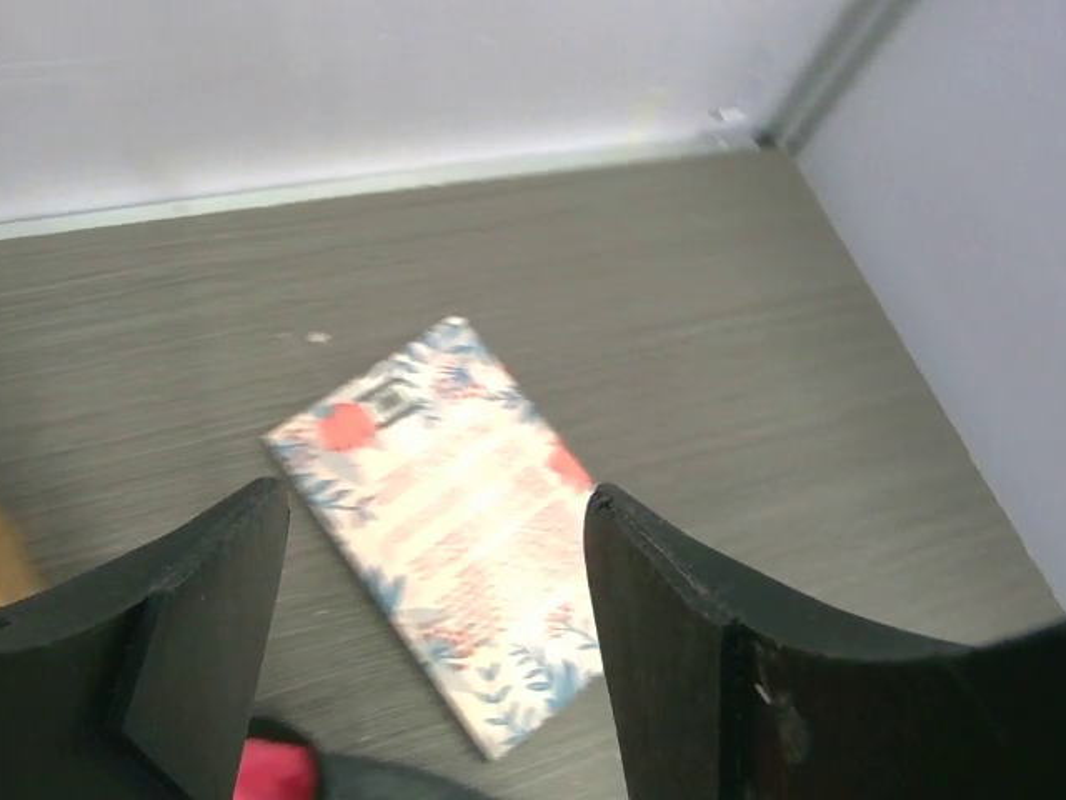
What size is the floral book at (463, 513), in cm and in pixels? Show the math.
Physical size: about 19.4 cm
Edge pixels: (366, 375), (585, 684)
Size in pixels = sqrt((585 - 366)^2 + (684 - 375)^2) = 379 px
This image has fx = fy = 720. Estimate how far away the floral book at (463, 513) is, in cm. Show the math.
Depth = focal length * physical size / size in pixels = 720 * 19.4 / 379 = 36.9 cm
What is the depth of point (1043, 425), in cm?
43.6
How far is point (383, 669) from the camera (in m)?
0.358
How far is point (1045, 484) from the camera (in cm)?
44.0
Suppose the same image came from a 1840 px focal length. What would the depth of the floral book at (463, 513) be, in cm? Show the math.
Depth = focal length * physical size / size in pixels = 1840 * 19.4 / 379 = 94.2 cm
